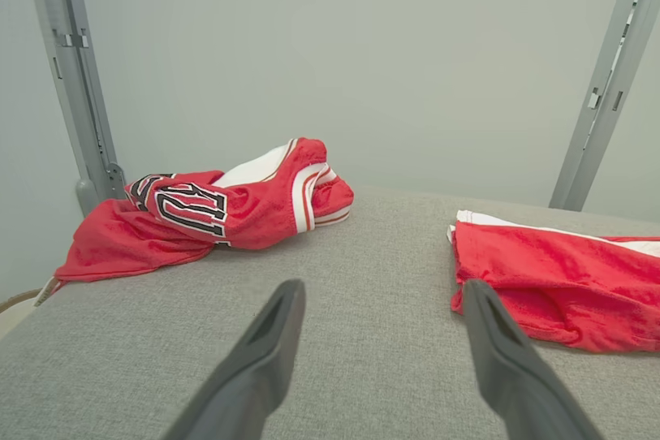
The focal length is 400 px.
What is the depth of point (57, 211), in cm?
70.2
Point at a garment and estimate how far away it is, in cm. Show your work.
Pixel: (243, 207)
Opposite edges: (72, 244), (341, 178)
Span in pixels = √((341 - 72)² + (244 - 178)²) = 277 px
True span ≈ 26.3 cm
Depth = focal length · true span / span in pixels = 400 · 26.3 / 277 = 38.0 cm
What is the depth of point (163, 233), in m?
0.341
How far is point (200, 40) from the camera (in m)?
0.741
